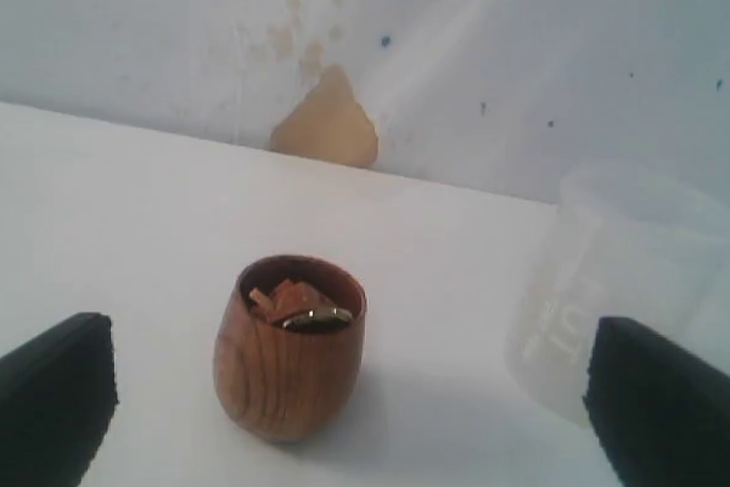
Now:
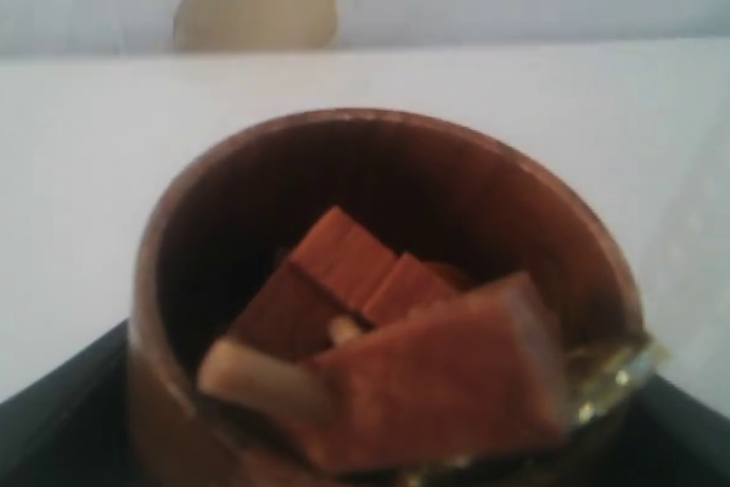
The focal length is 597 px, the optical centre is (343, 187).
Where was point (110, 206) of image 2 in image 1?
[214, 227]
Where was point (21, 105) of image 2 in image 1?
[171, 161]
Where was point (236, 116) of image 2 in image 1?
[297, 197]
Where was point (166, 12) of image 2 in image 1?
[270, 126]
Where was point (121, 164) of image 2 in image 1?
[224, 207]
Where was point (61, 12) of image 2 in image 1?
[207, 113]
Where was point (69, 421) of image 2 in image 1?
on the gripper
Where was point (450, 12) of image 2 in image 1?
[453, 167]
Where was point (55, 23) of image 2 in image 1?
[201, 118]
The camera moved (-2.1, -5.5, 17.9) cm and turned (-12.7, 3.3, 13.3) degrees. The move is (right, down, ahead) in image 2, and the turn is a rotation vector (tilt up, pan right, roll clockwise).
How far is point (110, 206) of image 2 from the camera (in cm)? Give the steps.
Same point in image 1: (214, 227)
Lens distortion: small
With the camera's turn undone = (214, 227) rotated by (12.7, -3.3, -13.3) degrees = (175, 128)
Shift in y = 128 - 206 = -78 px
Pixels from centre = 128 - 187 = -59 px
Depth = (focal length * move down - pixels from centre * move ahead) / shift = (597 * (-5.5) - (-59) * 17.9) / (-78) = (-3283.5 - (-1056.1)) / (-78) = -2227.4 / (-78) = 28.6 cm
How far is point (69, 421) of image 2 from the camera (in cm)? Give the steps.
Same point in image 1: it moves with the camera, so can't triangulate
Estimated depth: about 8.0 cm
